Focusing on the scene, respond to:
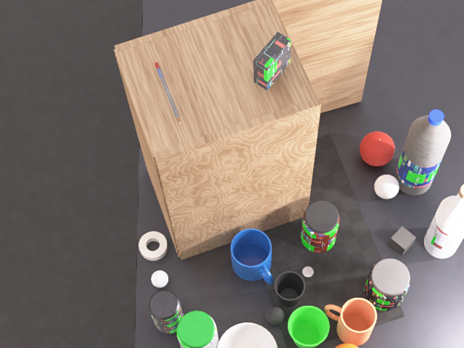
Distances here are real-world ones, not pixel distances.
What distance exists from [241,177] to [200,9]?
73.4 cm

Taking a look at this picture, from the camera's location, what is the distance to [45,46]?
320.4cm

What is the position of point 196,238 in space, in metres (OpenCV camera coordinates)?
(-0.077, 0.143, 1.963)

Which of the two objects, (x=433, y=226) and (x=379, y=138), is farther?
(x=379, y=138)

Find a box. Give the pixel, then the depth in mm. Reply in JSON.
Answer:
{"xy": [272, 61], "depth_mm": 1548}

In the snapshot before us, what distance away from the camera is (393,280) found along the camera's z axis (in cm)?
189.0

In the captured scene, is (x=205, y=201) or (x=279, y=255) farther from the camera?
(x=279, y=255)

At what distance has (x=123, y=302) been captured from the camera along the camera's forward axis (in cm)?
279.7

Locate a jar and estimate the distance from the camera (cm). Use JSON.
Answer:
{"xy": [387, 284], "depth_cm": 188.8}

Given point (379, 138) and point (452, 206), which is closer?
point (452, 206)

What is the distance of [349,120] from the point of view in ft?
7.171

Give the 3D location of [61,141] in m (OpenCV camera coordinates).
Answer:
(-0.583, -0.113, 3.041)

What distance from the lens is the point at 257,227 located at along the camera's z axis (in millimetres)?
2032

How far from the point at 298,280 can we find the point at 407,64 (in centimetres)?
66.1

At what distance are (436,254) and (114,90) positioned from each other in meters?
1.483

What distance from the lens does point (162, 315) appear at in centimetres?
187.0

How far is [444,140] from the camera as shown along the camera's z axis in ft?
6.169

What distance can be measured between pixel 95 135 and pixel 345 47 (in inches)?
52.01

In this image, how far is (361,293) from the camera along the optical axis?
6.561 feet
